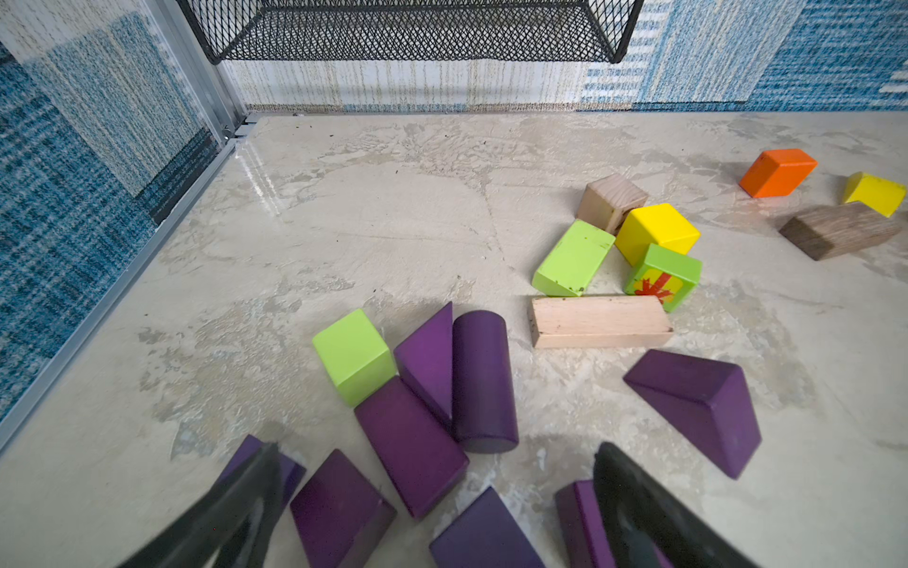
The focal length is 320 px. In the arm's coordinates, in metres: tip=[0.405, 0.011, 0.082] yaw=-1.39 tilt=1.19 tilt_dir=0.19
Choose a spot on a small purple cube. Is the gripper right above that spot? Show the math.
Small purple cube: pixel (484, 541)
Where the gripper would land: (442, 484)
Gap right in the image: about 0.014 m
Gap up in the image: about -0.018 m
Image right, in the arm's axes = (cos(yaw), sin(yaw)) = (cos(-1.39), sin(-1.39)) = (0.180, -0.984)
Image up, in the arm's axes = (-sin(yaw), cos(yaw)) = (0.984, 0.180)
Move = gap right * image right + gap up * image up = 0.014 * (0.180, -0.984) + (-0.018) * (0.984, 0.180) = (-0.015, -0.017) m
New position = tip + move = (0.405, 0.011) + (-0.015, -0.017) = (0.390, -0.006) m
Length of the move = sqrt((-0.015)^2 + (-0.017)^2) = 0.023 m
Lined up (within 0.02 m)? 0.023 >= 0.02, so no
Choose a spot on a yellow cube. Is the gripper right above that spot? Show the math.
Yellow cube: pixel (654, 223)
Where the gripper would land: (442, 484)
Gap right in the image: about 0.136 m
Gap up in the image: about 0.132 m
Image right, in the arm's axes = (cos(yaw), sin(yaw)) = (cos(-1.39), sin(-1.39)) = (0.180, -0.984)
Image up, in the arm's axes = (-sin(yaw), cos(yaw)) = (0.984, 0.180)
Move = gap right * image right + gap up * image up = 0.136 * (0.180, -0.984) + 0.132 * (0.984, 0.180) = (0.154, -0.110) m
New position = tip + move = (0.405, 0.011) + (0.154, -0.110) = (0.559, -0.099) m
Length of the move = sqrt(0.154^2 + (-0.110)^2) = 0.189 m
Lined up (within 0.02 m)? 0.189 >= 0.02, so no
